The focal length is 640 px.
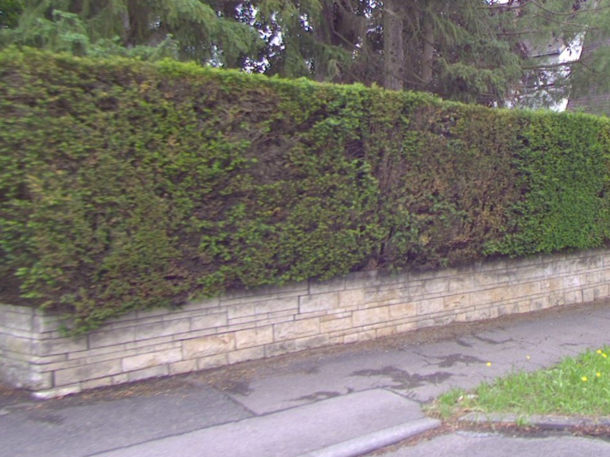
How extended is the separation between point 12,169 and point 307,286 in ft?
8.07

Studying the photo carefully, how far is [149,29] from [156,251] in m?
2.96

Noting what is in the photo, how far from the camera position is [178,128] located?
490 centimetres

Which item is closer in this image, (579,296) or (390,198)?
(390,198)

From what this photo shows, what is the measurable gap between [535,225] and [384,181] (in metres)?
2.25

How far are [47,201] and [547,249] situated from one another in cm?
528

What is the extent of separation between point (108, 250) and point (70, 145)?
2.47ft

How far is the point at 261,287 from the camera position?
5.65m

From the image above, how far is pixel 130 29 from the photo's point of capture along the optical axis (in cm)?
688

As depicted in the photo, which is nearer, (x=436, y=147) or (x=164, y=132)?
(x=164, y=132)

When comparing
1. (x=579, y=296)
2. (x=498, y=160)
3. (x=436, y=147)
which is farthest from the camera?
(x=579, y=296)

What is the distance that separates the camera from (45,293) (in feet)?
15.3

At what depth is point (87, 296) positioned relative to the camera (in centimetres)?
475

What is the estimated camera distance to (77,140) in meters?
4.56

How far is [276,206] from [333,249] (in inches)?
24.7

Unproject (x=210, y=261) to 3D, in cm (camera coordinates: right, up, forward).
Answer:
(-71, -24, 521)

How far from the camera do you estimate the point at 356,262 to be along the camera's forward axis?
6.04m

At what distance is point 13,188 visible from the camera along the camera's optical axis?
4567 millimetres

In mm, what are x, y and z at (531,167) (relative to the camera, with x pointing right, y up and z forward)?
(2496, 645, 6801)

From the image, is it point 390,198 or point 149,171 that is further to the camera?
point 390,198

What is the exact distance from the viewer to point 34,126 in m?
4.52

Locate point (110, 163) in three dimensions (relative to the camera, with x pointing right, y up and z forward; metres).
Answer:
(-1.29, 0.44, 4.66)

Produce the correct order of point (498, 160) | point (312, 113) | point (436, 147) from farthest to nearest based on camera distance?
point (498, 160) > point (436, 147) > point (312, 113)
